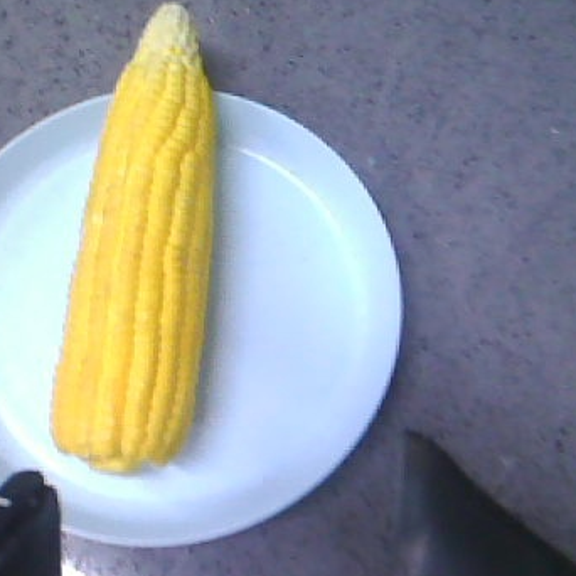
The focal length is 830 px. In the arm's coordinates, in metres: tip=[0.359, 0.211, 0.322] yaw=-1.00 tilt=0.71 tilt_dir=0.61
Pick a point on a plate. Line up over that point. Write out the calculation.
Plate: pixel (307, 285)
Going straight down, the gripper lands at: (258, 573)
Error right in the image ≈ 0.023 m
Error up in the image ≈ 0.109 m
Image right, in the arm's axes = (cos(yaw), sin(yaw)) = (cos(-1.00), sin(-1.00)) = (0.540, -0.841)
Image up, in the arm's axes = (-sin(yaw), cos(yaw)) = (0.841, 0.540)
Move = error right × image right + error up × image up = 0.023 × (0.540, -0.841) + 0.109 × (0.841, 0.540) = (0.104, 0.040) m
Goal = tip + move = (0.359, 0.211) + (0.104, 0.040) = (0.463, 0.251) m
Length of the move = √(0.104² + 0.040²) = 0.111 m
Lined up already (within 0.02 m)? 0.111 ≥ 0.02, so no
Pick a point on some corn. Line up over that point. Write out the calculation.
Corn: pixel (127, 378)
Going straight down, the gripper lands at: (258, 573)
Error right in the image ≈ -0.043 m
Error up in the image ≈ 0.063 m
Image right, in the arm's axes = (cos(yaw), sin(yaw)) = (cos(-1.00), sin(-1.00)) = (0.540, -0.841)
Image up, in the arm's axes = (-sin(yaw), cos(yaw)) = (0.841, 0.540)
Move = error right × image right + error up × image up = -0.043 × (0.540, -0.841) + 0.063 × (0.841, 0.540) = (0.030, 0.070) m
Goal = tip + move = (0.359, 0.211) + (0.030, 0.070) = (0.389, 0.281) m
Length of the move = √(0.030² + 0.070²) = 0.076 m
Lined up already (within 0.02 m)? 0.076 ≥ 0.02, so no
